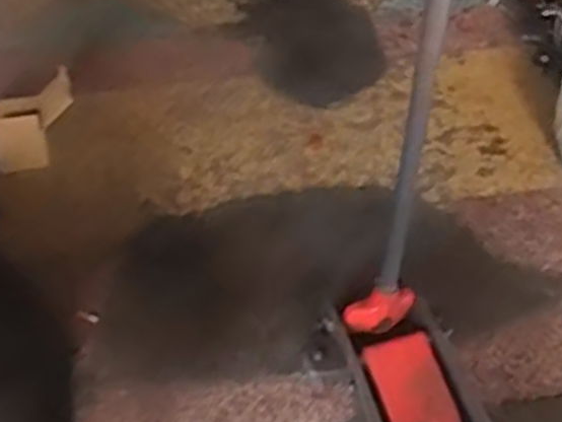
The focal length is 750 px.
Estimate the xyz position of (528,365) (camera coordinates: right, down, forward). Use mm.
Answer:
(498, 313, 1537)

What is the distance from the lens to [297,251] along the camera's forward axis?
1.706 m

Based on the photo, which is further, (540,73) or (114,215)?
(540,73)

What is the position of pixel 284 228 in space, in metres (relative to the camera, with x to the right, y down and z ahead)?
(0.007, 0.041, 1.750)

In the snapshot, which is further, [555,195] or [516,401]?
[555,195]

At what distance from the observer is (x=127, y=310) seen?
1.594 meters

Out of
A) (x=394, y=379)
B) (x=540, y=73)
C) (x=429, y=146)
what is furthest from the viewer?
(x=540, y=73)

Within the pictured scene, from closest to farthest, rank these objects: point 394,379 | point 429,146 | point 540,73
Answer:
point 394,379
point 429,146
point 540,73

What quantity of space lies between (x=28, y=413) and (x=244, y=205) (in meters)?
0.851

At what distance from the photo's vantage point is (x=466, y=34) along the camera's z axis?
7.175ft

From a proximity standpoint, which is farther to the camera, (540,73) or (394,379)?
(540,73)

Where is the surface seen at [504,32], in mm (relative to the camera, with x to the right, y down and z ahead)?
(657, -524, 2235)

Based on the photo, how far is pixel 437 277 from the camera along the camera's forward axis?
1772mm

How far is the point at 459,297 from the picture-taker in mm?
1749

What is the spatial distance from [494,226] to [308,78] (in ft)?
2.078

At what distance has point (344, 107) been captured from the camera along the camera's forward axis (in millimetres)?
1978

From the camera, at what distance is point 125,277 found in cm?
164.2

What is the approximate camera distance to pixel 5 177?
175.5 cm

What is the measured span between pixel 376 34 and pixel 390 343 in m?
1.044

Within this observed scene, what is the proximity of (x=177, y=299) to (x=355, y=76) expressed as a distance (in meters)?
0.810

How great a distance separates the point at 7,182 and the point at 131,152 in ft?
0.983

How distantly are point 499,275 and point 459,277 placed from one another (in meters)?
0.090

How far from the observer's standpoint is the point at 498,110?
2.021 metres
